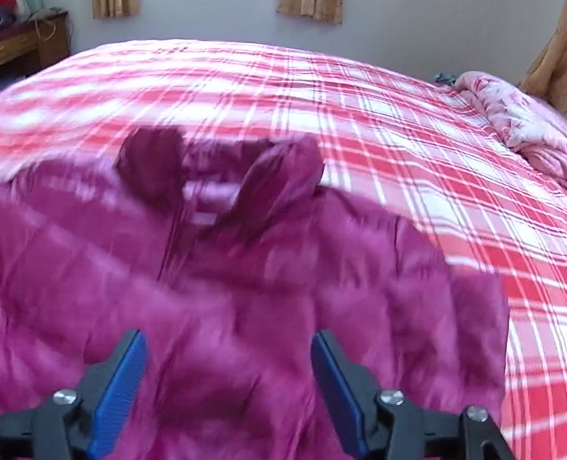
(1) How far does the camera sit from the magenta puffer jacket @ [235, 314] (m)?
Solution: 0.170 m
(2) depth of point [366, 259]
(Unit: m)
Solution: 0.206 m
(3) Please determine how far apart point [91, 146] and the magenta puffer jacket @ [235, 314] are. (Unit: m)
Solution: 0.300 m
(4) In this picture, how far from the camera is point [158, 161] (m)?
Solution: 0.229 m
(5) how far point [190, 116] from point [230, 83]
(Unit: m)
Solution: 0.192 m
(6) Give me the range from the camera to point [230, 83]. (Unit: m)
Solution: 0.562 m
